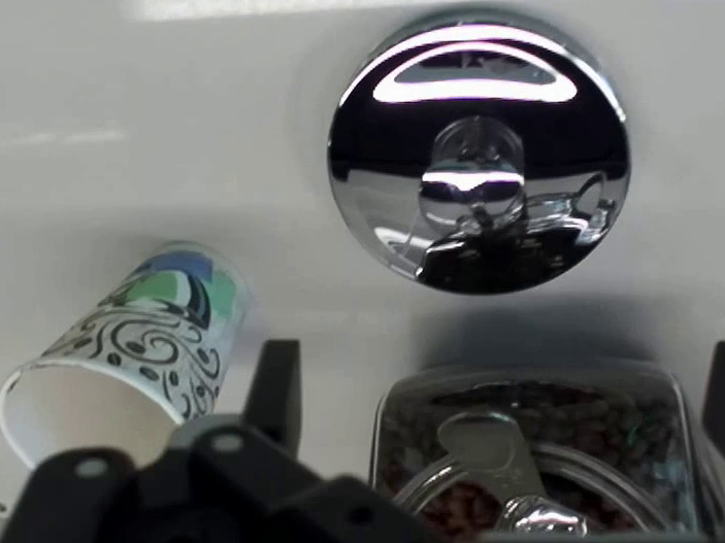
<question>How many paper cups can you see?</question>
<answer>I can see one paper cup.</answer>
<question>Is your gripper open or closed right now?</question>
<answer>My gripper is open, with its two black fingers spread apart.</answer>
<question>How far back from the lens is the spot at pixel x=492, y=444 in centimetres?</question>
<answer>28.6 centimetres</answer>
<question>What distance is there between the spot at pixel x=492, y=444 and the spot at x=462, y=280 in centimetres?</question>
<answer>9.6 centimetres</answer>
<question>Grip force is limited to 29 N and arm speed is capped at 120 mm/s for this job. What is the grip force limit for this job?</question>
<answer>The grip force limit is 29 N.</answer>
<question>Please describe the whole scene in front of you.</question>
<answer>On a glossy white surface, a patterned paper cup lies on its side at the left, and a shiny round chrome object with a knob in its middle is at the upper right. Below the chrome object is a clear container holding dark, bean-like pieces, with metal fittings on top. Parts of my black gripper show along the lower edge and at the right.</answer>
